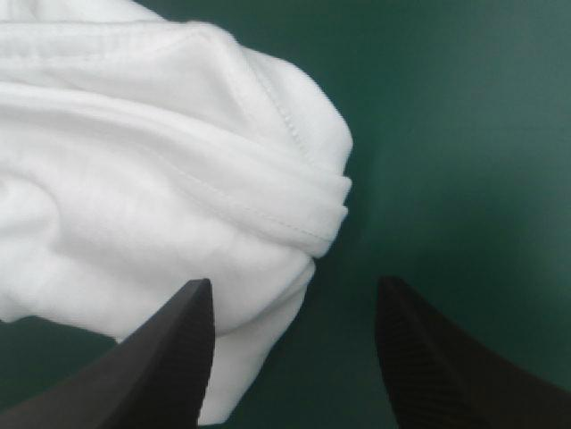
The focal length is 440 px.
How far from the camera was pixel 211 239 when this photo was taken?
0.131 meters

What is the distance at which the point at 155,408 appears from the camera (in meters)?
0.076

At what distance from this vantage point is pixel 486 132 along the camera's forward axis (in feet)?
0.470

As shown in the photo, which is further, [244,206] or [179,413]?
[244,206]

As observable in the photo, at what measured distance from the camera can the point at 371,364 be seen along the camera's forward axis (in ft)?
0.519

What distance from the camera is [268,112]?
13.1cm

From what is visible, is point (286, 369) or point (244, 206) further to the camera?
point (286, 369)

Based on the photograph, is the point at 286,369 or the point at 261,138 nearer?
the point at 261,138

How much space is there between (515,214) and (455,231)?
0.018m

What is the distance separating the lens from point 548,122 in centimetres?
13.7

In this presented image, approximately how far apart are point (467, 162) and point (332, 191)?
0.159 feet

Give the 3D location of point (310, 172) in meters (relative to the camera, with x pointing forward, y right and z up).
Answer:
(0.130, 0.008, 0.006)

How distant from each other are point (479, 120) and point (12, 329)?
0.805 feet

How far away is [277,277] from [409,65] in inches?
3.36

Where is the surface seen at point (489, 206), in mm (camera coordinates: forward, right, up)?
(143, 66, -4)

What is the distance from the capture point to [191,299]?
0.340ft

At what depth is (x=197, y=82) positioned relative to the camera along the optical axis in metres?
0.133
